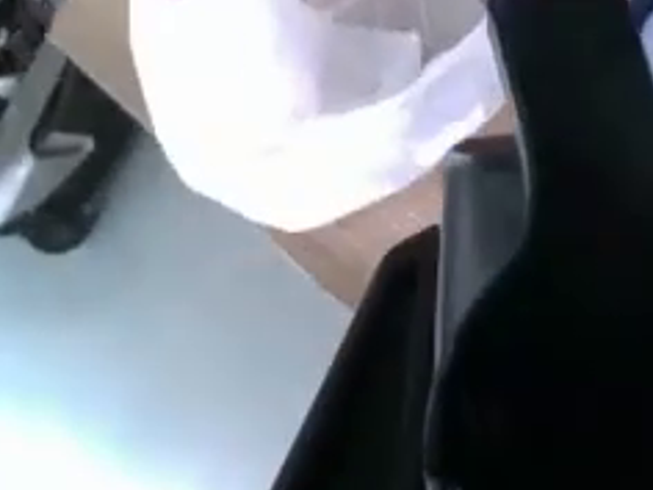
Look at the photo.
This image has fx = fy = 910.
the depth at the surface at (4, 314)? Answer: About 81.1 inches.
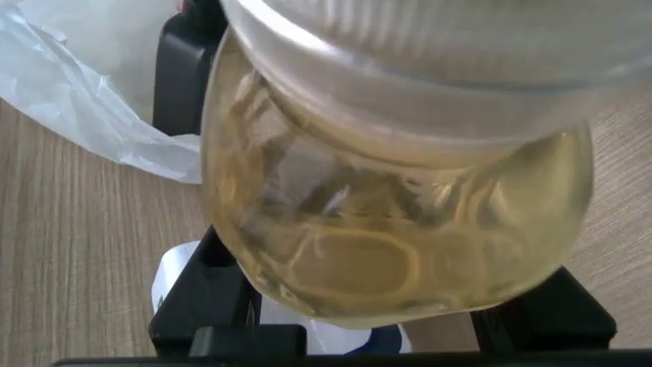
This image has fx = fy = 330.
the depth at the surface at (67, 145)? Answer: About 8.4 inches.
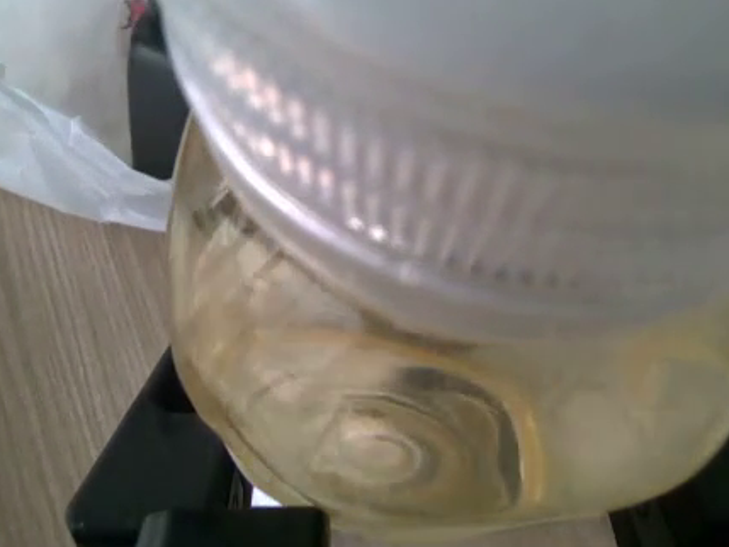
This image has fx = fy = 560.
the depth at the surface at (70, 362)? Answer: About 10.2 inches.
